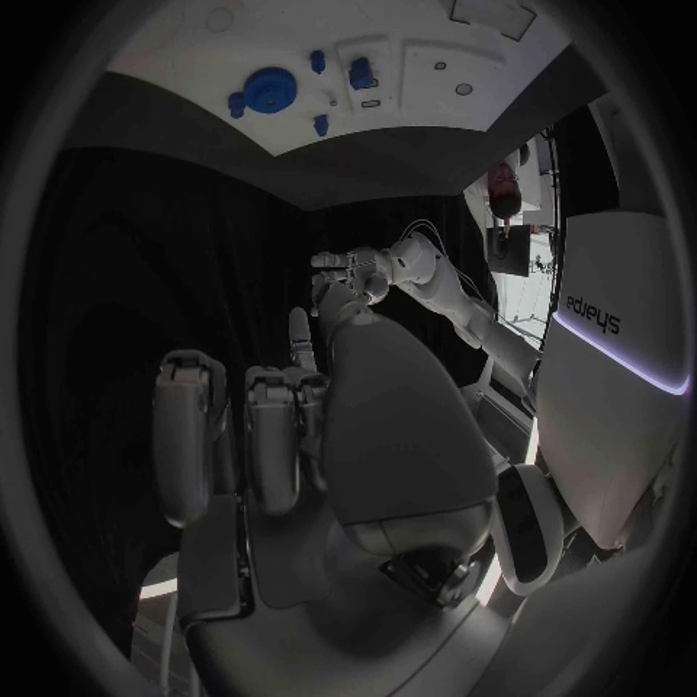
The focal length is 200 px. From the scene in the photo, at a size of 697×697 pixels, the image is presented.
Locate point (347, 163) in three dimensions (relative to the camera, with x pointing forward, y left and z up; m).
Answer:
(0.377, -0.009, 0.343)

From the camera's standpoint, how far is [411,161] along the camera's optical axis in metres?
0.369

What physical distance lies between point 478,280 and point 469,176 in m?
1.245

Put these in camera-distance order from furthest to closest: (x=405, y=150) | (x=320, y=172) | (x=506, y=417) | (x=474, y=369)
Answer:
1. (x=506, y=417)
2. (x=474, y=369)
3. (x=320, y=172)
4. (x=405, y=150)

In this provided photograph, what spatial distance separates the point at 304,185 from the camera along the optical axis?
0.473 metres

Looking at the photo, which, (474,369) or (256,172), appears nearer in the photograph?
(256,172)

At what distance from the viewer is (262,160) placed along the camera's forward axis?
294mm

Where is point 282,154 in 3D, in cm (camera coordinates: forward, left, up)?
(29.5, 11.9, 29.8)

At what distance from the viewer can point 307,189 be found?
0.511 m

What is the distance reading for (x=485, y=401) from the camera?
2.560 m

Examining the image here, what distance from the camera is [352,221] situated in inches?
37.73

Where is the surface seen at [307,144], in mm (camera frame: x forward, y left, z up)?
(277, 67, 295)

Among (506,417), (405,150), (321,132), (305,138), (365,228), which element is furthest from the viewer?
(506,417)

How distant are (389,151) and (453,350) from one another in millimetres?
1344

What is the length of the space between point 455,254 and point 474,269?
0.222m

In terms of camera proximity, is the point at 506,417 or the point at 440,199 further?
the point at 506,417

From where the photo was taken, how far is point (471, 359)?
1.463 metres

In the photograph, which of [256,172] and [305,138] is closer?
[305,138]

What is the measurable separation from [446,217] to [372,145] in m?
1.224

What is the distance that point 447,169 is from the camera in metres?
0.381

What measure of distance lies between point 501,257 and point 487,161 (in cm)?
155.6

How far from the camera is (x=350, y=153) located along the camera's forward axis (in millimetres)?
330

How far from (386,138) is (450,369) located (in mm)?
1430
